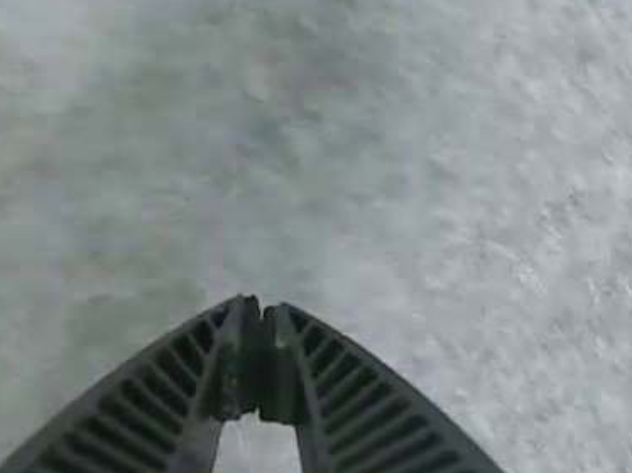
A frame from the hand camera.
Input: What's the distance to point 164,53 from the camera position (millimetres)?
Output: 224 mm
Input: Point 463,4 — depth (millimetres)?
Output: 243 mm
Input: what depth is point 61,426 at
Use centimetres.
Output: 9.7 cm
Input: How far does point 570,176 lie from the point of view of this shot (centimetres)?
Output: 25.0 cm
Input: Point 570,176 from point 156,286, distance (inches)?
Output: 5.4 in
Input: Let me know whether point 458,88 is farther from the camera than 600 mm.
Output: No
